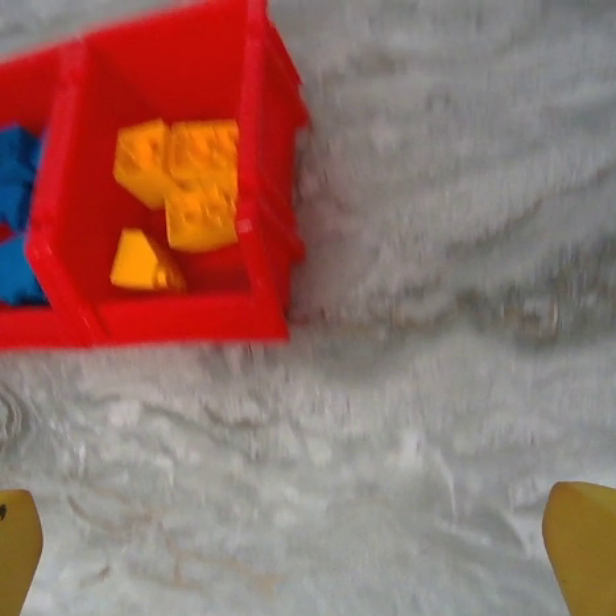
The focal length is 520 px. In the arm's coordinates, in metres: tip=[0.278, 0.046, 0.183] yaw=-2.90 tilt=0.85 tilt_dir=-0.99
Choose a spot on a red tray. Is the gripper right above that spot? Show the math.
Red tray: pixel (207, 60)
Going straight down, the gripper lands at: (417, 503)
Offset right in the image ≈ -0.090 m
Offset up in the image ≈ 0.247 m
Image right, in the arm's axes = (cos(yaw), sin(yaw)) = (cos(-2.90), sin(-2.90)) = (-0.971, -0.239)
Image up, in the arm's axes = (-sin(yaw), cos(yaw)) = (0.239, -0.971)
Move = offset right × image right + offset up × image up = -0.090 × (-0.971, -0.239) + 0.247 × (0.239, -0.971) = (0.146, -0.218) m
Target = tip + move = (0.278, 0.046) + (0.146, -0.218) = (0.424, -0.172) m
Length of the move = √(0.146² + (-0.218)²) = 0.262 m
Lined up (within 0.02 m)? 0.262 ≥ 0.02, so no
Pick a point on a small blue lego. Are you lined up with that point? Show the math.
Small blue lego: pixel (8, 198)
Going straight down, the gripper lands at: (417, 503)
Offset right in the image ≈ -0.250 m
Offset up in the image ≈ 0.199 m
Image right, in the arm's axes = (cos(yaw), sin(yaw)) = (cos(-2.90), sin(-2.90)) = (-0.971, -0.239)
Image up, in the arm's axes = (-sin(yaw), cos(yaw)) = (0.239, -0.971)
Move = offset right × image right + offset up × image up = -0.250 × (-0.971, -0.239) + 0.199 × (0.239, -0.971) = (0.290, -0.133) m
Target = tip + move = (0.278, 0.046) + (0.290, -0.133) = (0.568, -0.087) m
Length of the move = √(0.290² + (-0.133)²) = 0.319 m
Lined up (within 0.02 m)? 0.319 ≥ 0.02, so no
